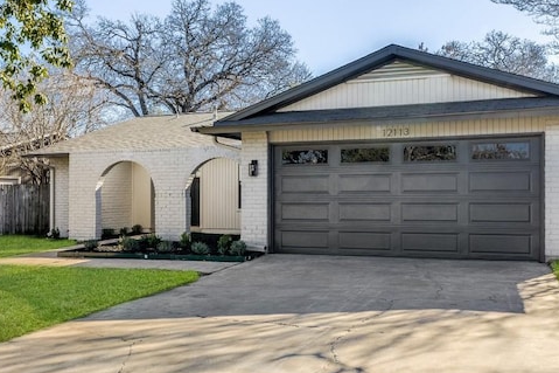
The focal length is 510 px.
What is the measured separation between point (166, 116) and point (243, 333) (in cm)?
1401

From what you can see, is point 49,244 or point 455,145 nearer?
point 455,145

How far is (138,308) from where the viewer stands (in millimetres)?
6297

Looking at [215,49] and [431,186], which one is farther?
[215,49]

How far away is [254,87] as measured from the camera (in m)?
29.5

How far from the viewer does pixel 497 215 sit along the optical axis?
30.7 ft

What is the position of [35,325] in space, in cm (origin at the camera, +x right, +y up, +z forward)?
(-257, -147, 552)

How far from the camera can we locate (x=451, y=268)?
28.3 ft

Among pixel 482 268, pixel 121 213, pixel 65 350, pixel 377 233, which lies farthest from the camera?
pixel 121 213

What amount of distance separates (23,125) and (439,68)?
53.1 feet

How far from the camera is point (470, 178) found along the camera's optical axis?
376 inches

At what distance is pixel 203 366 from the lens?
13.6 ft

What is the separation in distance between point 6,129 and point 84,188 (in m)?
6.71

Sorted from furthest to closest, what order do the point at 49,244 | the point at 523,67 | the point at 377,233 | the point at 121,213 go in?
the point at 523,67
the point at 121,213
the point at 49,244
the point at 377,233

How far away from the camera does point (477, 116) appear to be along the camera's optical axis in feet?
28.7

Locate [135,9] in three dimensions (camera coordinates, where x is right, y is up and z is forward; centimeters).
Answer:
(-804, 989, 2896)

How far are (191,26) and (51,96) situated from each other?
10295 millimetres

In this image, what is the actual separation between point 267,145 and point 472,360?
7480mm

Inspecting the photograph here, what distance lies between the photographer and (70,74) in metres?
23.6

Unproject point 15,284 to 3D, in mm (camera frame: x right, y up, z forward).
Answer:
(-3962, -1474, 7863)

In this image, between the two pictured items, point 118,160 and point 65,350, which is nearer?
point 65,350

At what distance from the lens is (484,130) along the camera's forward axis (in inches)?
371

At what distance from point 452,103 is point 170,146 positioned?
7711 mm
